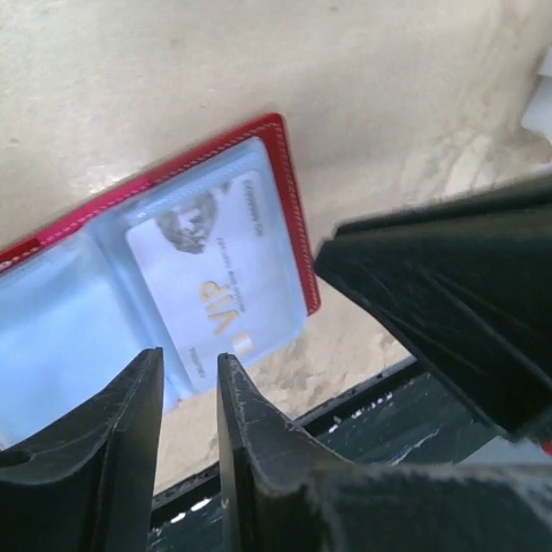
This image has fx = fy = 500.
Q: Estimate how far the card holder at pixel [169, 269] sits to the left or right of the gripper tips.
A: 0.9 centimetres to the left, more or less.
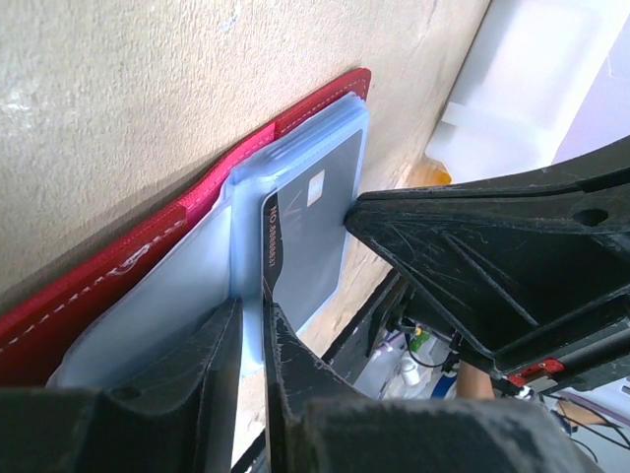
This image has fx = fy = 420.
Q: Estimate how far the red cover at pixel [11, 355] sits to the left or right of the gripper tips.
A: 4.0 centimetres to the left, more or less.
